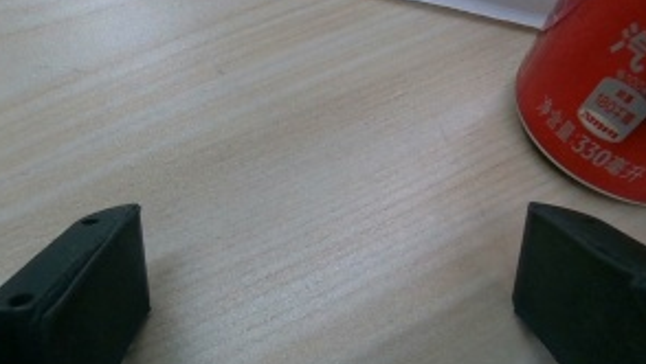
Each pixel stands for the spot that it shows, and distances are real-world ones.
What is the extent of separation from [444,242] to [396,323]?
2.3cm

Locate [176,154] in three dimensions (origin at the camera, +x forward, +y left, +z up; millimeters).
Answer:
(119, 37, 7)

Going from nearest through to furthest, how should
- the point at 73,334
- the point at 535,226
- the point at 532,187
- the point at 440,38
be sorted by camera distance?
the point at 73,334, the point at 535,226, the point at 532,187, the point at 440,38

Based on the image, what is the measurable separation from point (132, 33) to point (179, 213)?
6.3 cm

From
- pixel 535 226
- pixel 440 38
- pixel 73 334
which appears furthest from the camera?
pixel 440 38

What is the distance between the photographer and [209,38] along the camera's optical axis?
0.461 feet

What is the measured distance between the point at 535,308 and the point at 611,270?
22 mm

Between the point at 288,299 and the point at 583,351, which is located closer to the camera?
the point at 583,351

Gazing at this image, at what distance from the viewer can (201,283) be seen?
102 mm

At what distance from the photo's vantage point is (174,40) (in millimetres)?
139

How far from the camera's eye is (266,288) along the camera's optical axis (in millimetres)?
102

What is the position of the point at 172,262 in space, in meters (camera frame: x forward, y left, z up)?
(0.104, 0.034, -0.018)

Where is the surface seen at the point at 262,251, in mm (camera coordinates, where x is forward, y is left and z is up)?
(107, 14, -16)

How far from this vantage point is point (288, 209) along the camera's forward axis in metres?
0.112

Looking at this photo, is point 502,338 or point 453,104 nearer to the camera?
point 502,338

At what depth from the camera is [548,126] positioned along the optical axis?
115mm

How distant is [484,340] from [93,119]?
109 millimetres

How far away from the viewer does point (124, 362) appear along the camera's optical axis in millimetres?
91

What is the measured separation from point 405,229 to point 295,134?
0.037m

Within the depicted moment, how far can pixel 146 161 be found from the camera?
11.7cm

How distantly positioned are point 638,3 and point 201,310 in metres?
0.100

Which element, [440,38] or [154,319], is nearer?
[154,319]

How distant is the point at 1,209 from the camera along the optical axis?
10.8 centimetres
